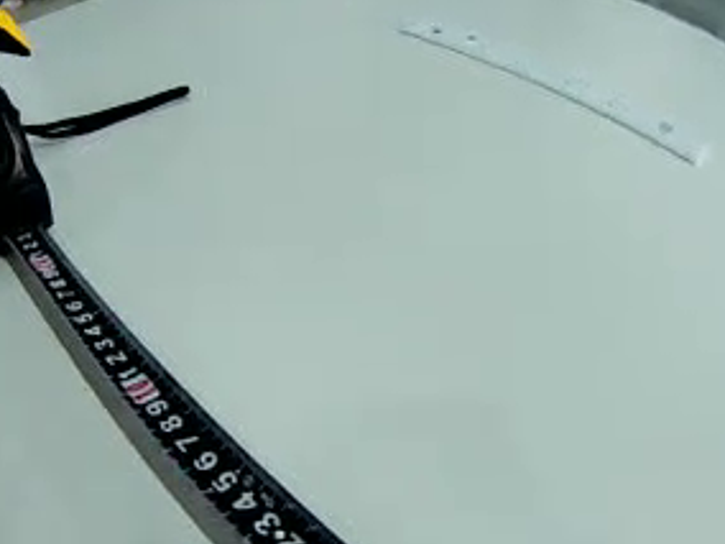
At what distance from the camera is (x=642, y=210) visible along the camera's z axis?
30.3 centimetres

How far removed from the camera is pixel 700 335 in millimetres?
232

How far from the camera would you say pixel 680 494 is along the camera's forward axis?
17.2cm

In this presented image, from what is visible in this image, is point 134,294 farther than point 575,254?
No

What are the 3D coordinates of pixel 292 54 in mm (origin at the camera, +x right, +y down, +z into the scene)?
(-58, -186, 433)

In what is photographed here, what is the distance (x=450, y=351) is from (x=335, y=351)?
47 mm

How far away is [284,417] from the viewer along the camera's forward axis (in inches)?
7.49

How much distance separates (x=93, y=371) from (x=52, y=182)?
0.16m

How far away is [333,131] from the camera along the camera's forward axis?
0.34 meters

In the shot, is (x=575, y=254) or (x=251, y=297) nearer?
(x=251, y=297)

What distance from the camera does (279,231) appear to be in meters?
0.26

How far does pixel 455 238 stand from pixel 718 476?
0.551 ft

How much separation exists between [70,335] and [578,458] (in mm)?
210

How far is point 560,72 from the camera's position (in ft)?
1.48

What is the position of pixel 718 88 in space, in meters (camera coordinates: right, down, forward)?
(0.421, -0.228, 0.515)

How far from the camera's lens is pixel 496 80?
0.42 m

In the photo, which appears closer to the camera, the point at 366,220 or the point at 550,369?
the point at 550,369

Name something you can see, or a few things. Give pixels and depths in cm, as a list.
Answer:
- blade (167, 422): 17.4 cm
